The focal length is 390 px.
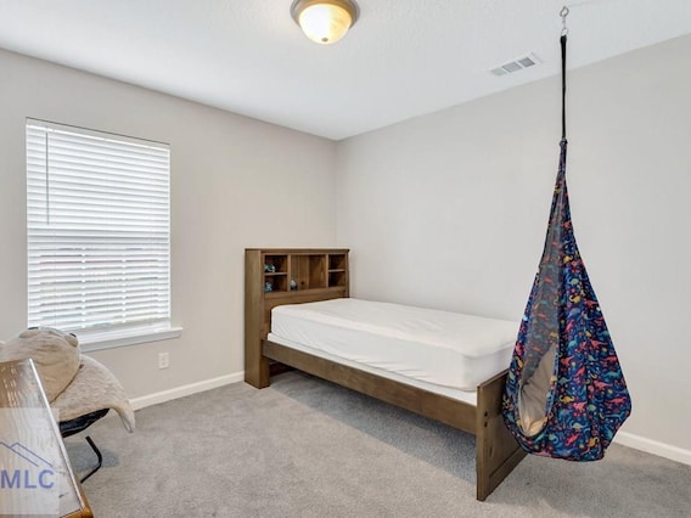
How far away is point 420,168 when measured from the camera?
361cm

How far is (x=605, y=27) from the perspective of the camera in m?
2.19

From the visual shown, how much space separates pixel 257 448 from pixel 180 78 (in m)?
2.56

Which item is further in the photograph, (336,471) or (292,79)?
(292,79)

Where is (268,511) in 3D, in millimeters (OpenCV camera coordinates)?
(-366, 1192, 1840)

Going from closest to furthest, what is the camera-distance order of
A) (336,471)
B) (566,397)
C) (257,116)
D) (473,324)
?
(566,397) < (336,471) < (473,324) < (257,116)

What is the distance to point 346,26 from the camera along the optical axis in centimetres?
197

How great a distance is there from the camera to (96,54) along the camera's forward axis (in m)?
2.42

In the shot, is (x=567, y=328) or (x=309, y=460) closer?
(x=567, y=328)

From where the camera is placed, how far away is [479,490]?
192 cm

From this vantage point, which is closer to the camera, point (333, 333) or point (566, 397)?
point (566, 397)

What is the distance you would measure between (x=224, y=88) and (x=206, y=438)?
2.48 metres

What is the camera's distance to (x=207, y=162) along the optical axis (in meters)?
3.32

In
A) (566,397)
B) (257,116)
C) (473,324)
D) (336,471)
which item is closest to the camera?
(566,397)

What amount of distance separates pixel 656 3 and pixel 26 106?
11.9ft

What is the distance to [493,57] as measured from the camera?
98.2 inches

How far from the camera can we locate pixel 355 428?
267 cm

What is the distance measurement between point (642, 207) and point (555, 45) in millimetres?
1115

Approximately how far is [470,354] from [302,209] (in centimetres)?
253

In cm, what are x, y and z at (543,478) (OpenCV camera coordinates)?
(106, 118, 213)

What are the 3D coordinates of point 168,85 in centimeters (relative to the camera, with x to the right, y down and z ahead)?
(-132, -130, 289)

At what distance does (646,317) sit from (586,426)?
1079 mm

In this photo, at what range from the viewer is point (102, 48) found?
234 cm
